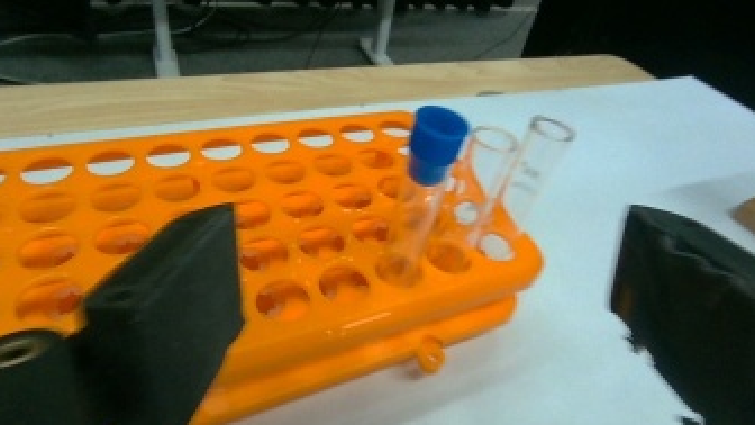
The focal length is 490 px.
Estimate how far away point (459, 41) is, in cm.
213.4
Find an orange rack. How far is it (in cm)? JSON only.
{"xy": [30, 219], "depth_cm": 17.8}
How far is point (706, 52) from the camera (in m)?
1.040
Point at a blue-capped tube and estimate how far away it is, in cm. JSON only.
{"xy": [439, 131], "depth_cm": 14.1}
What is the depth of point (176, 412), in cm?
6.9
